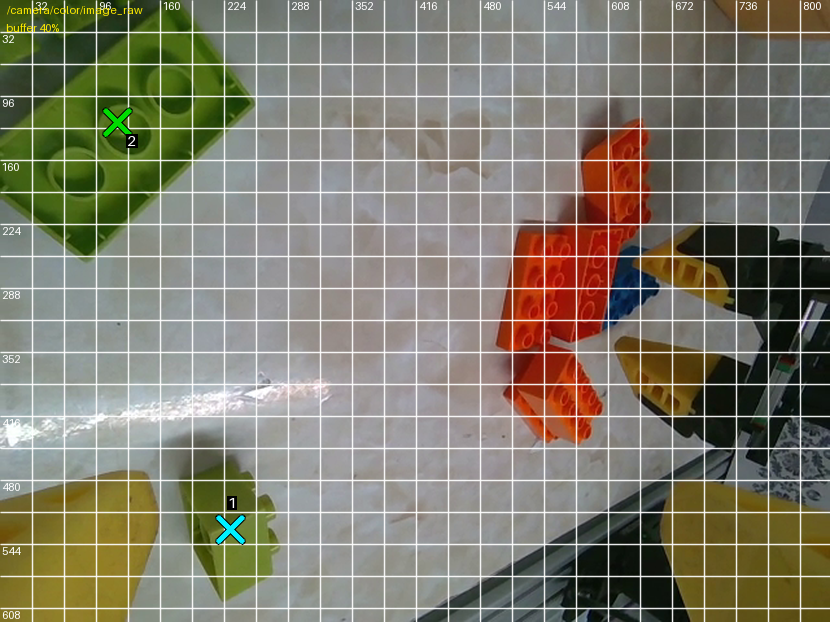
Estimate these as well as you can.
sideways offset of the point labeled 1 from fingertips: left by 2.3 inches
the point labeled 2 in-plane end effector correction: left by 3.0 inches, up by 2.3 inches
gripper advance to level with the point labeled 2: 2.7 inches
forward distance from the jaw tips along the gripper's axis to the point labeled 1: 1.9 inches
